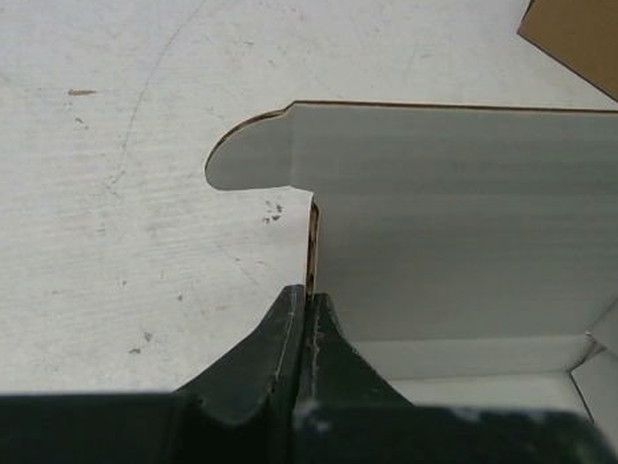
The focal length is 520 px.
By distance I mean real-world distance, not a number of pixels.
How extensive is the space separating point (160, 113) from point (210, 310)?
103mm

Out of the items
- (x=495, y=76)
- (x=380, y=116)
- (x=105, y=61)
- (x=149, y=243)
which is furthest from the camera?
(x=495, y=76)

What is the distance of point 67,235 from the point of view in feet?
0.712

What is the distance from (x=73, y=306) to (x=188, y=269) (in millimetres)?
45

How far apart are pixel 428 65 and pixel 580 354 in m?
0.176

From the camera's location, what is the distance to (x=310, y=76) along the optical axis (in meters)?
0.280

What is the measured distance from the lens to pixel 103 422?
1.29 inches

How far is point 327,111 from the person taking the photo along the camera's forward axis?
0.109 metres

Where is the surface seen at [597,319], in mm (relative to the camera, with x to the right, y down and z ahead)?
(105, 32, 185)

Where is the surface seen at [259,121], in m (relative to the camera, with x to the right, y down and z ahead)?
(-0.010, -0.023, 0.110)

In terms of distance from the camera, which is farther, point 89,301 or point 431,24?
point 431,24

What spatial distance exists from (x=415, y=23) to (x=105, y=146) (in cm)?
19.3

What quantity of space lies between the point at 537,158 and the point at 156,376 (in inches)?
5.93

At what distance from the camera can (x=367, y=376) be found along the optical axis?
8.5cm

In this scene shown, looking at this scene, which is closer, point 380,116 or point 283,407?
point 283,407

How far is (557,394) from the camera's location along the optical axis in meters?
0.212

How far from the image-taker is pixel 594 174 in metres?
0.127

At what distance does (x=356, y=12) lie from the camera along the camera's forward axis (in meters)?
0.311

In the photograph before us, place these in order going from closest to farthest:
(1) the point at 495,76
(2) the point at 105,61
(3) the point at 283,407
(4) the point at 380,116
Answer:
1. (3) the point at 283,407
2. (4) the point at 380,116
3. (2) the point at 105,61
4. (1) the point at 495,76

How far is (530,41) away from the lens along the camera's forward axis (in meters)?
0.318

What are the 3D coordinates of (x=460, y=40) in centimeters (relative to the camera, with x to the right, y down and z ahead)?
(9.1, -11.5, 31.2)

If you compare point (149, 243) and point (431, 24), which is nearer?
point (149, 243)

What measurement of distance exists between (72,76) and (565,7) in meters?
0.268
